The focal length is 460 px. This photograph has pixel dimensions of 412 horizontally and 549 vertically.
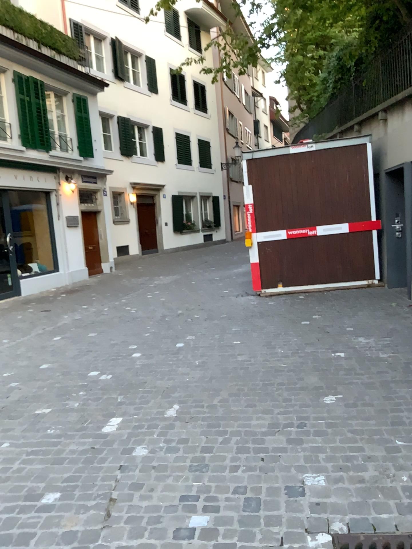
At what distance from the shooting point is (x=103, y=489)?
2.41 metres

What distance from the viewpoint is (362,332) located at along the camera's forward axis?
16.1ft

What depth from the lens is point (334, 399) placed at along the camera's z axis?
10.8 feet

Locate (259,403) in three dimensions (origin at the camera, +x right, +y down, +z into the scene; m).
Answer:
(0.40, 0.99, 3.35)

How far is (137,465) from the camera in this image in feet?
8.58

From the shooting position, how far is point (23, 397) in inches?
157

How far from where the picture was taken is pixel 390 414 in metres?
2.97

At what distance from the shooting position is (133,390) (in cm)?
389

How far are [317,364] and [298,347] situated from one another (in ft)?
1.96

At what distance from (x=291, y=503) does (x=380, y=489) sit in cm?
45

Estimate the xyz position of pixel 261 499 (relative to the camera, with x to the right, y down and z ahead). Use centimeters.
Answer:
(27, 112, 221)

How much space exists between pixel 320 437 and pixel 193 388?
1.32 metres

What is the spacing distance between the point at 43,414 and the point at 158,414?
955 millimetres

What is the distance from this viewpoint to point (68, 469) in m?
2.64

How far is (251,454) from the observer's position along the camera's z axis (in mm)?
2617

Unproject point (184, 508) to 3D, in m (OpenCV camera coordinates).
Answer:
(-0.10, 1.15, 2.19)
